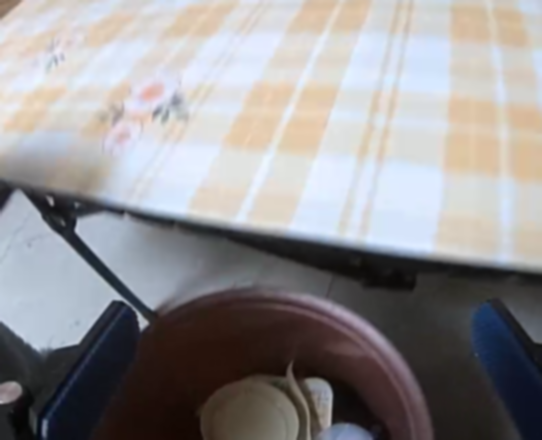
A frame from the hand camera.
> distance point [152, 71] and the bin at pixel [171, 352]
9.1 inches
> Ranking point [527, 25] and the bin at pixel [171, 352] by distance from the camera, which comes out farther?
the bin at pixel [171, 352]
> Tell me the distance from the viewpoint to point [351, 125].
7.5 inches
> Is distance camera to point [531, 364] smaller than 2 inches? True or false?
false
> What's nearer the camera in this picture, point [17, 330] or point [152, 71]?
point [152, 71]
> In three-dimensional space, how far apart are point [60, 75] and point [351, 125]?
10.0 inches
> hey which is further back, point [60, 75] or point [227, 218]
point [60, 75]
